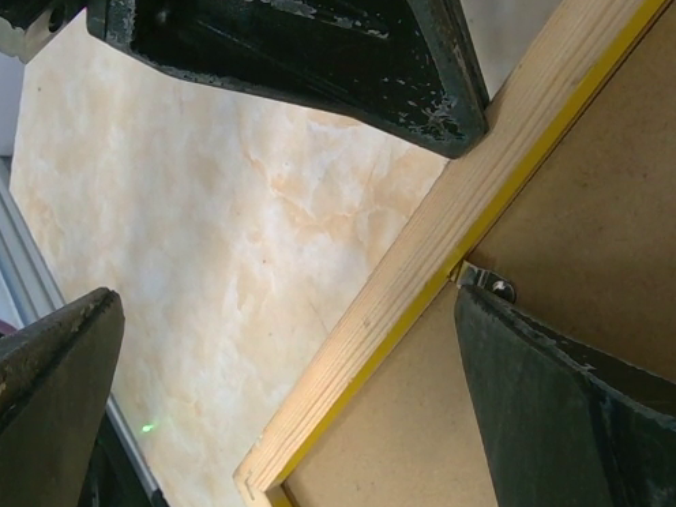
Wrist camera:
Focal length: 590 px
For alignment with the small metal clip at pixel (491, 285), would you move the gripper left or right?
Right.
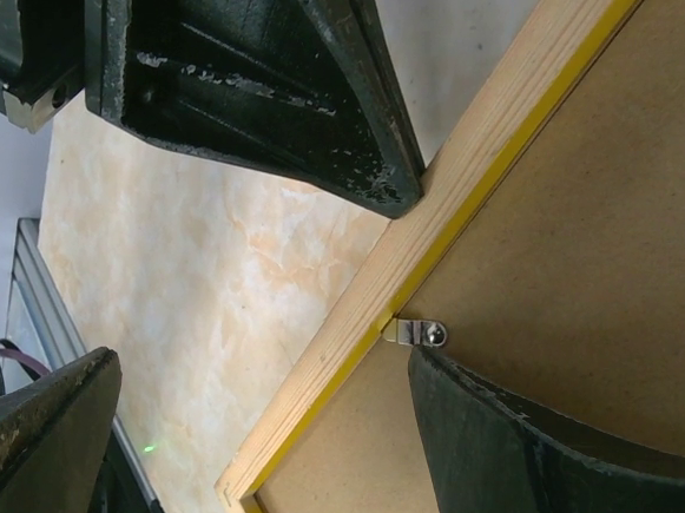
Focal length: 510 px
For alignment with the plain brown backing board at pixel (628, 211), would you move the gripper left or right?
Right.
